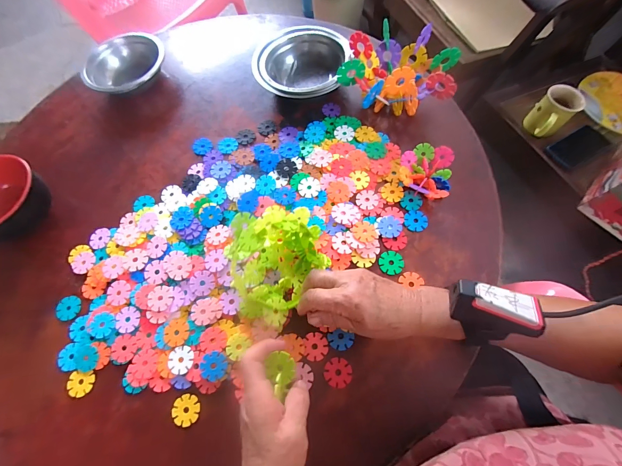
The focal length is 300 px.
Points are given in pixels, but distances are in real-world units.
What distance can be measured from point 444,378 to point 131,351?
1.228 ft

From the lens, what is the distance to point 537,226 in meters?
0.792

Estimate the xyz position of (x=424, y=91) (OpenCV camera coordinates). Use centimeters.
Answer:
(16.9, -21.2, 44.5)

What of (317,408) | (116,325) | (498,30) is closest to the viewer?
(317,408)

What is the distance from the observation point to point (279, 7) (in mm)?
1412

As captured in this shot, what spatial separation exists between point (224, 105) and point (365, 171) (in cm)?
27.5

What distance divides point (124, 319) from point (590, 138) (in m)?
1.015

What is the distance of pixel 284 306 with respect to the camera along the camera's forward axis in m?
0.338

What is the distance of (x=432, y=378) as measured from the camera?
34.4cm

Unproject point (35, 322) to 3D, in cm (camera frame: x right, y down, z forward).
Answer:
(-35.8, 11.7, 38.6)

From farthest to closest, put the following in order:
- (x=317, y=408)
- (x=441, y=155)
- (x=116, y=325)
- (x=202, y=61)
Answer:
(x=202, y=61), (x=441, y=155), (x=116, y=325), (x=317, y=408)

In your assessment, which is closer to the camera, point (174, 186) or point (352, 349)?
point (352, 349)

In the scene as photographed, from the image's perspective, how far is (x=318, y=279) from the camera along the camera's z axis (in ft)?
1.030

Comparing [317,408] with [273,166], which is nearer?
[317,408]

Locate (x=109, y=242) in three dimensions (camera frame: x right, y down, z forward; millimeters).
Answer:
(-290, 13, 426)

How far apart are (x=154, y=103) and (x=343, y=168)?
14.44 inches

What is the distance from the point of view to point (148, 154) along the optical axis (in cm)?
48.6

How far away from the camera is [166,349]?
14.33 inches

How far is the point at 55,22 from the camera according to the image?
1.297 m

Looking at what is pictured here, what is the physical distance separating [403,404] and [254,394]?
176mm

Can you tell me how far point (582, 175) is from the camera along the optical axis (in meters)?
0.665

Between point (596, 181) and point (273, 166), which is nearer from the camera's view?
point (273, 166)

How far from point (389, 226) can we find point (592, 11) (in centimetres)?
70.8
